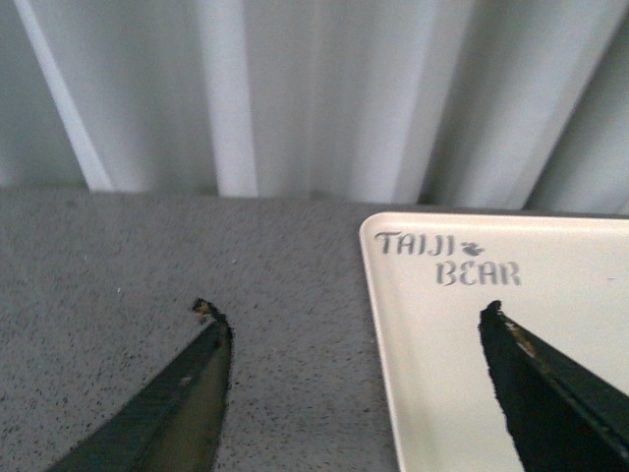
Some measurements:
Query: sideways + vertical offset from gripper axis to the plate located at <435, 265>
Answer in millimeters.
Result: right by 115 mm / down by 150 mm
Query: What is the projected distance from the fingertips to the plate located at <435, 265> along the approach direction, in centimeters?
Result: approx. 25.4 cm
